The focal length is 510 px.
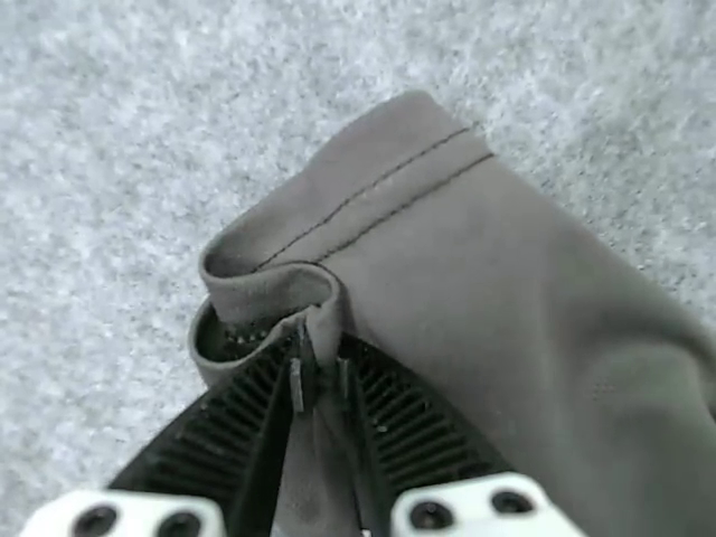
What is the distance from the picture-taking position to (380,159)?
114 mm

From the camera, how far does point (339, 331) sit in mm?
120

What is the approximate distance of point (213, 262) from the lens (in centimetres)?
11.5

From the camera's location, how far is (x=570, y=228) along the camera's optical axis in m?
0.120

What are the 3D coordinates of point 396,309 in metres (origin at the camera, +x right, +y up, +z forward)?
(0.012, -0.011, 0.121)

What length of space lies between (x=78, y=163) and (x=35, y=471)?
78 millimetres

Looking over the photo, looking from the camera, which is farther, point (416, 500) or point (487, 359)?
point (487, 359)

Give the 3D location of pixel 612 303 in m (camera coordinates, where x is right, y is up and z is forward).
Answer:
(0.064, -0.010, 0.122)

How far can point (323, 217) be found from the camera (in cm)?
11.5

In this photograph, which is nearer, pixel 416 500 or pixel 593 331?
pixel 416 500

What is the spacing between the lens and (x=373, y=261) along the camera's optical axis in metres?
0.118

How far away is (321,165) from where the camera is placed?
11.5 cm

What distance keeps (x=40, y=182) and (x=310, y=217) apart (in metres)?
0.060

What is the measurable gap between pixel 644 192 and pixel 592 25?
4.1 cm

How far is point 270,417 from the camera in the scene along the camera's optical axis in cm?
9.6

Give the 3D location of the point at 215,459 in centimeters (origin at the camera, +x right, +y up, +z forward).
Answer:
(-2.2, -3.3, 8.5)

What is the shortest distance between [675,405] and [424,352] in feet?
0.209

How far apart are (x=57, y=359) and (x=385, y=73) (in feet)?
0.332

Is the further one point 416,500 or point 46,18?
point 46,18

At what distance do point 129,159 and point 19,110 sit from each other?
2.5 centimetres

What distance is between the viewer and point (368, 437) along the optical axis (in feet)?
0.296
